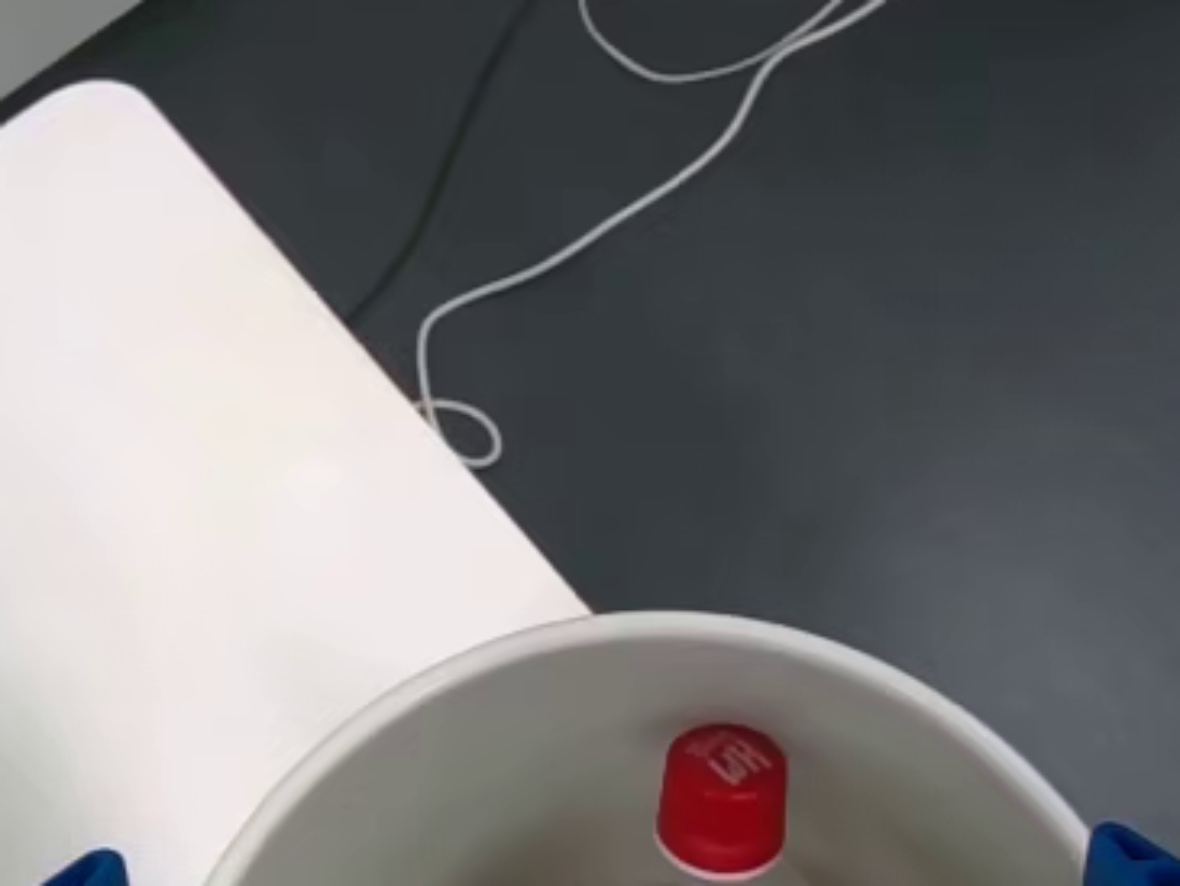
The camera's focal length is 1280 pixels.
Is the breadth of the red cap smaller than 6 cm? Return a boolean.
True
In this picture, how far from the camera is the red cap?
Approximately 30.6 cm
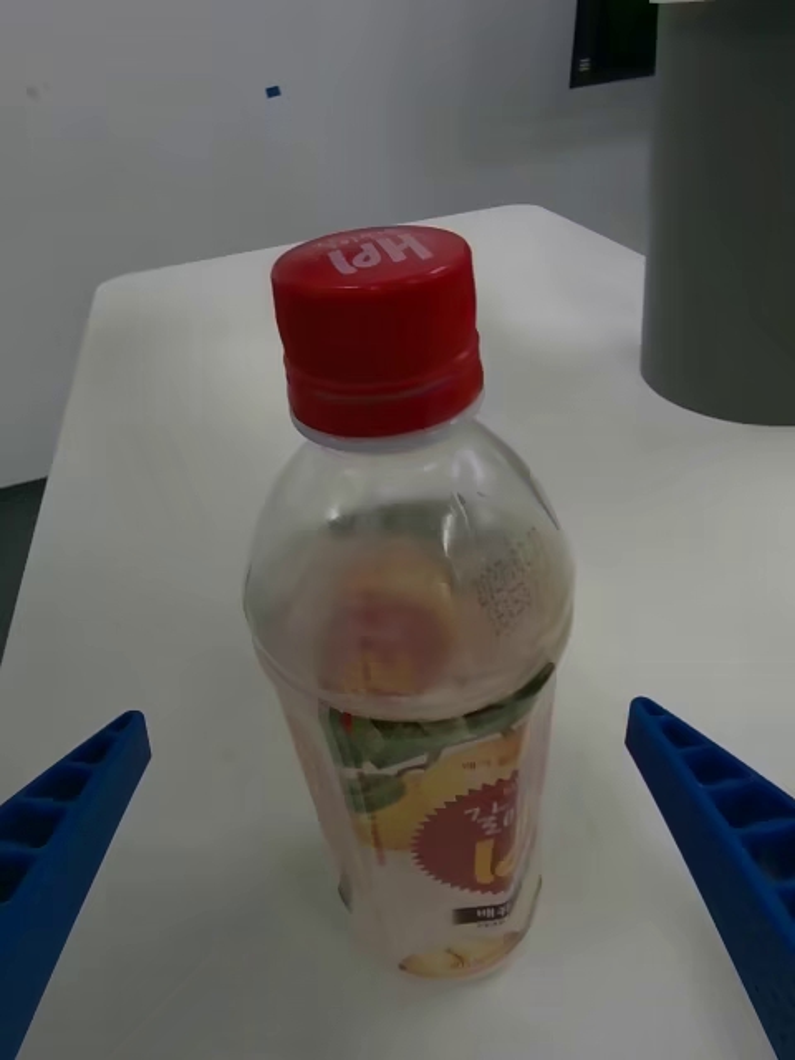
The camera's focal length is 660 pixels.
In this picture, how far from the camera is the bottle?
Approximately 10.7 cm
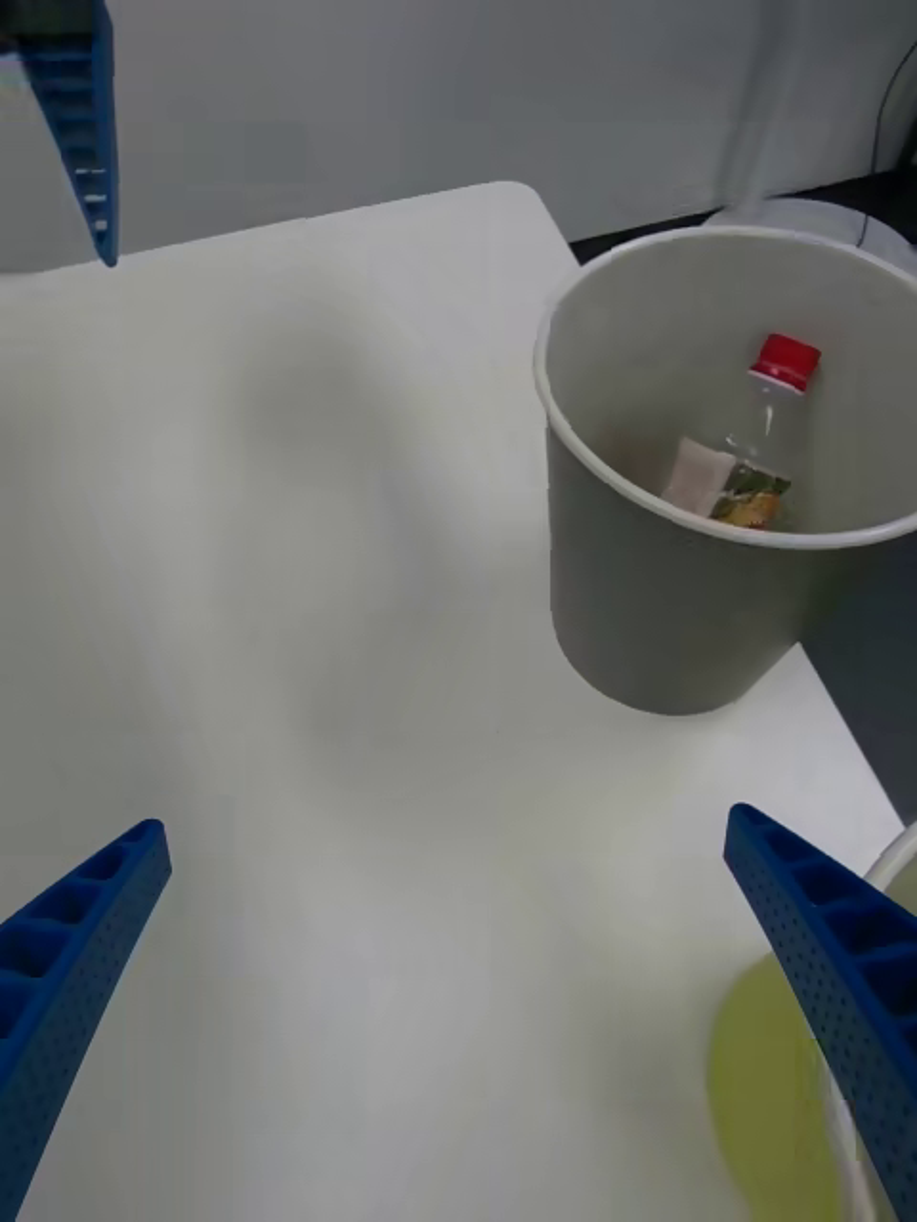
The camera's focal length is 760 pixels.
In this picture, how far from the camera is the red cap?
Approximately 41.2 cm
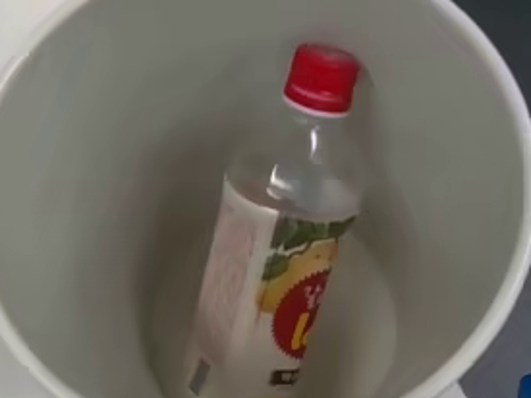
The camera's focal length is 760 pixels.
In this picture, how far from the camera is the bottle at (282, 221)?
Approximately 34.9 cm
